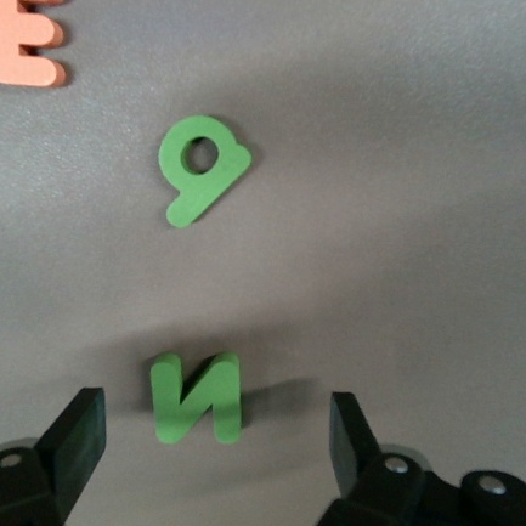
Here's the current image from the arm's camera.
Query: Based on the wrist camera, what up or down move of the end effector aligns it with the orange letter at (17, 30)?
a: up 13 centimeters
b: down 13 centimeters
Result: a
Query: Determine the left-right offset of the orange letter at (17, 30) from the fingertips.
a: right 6 centimeters
b: left 6 centimeters
Result: b
Query: The green n-shaped letter at (179, 408) — depth?
a: 16 centimeters
b: 33 centimeters
c: 8 centimeters
Result: a
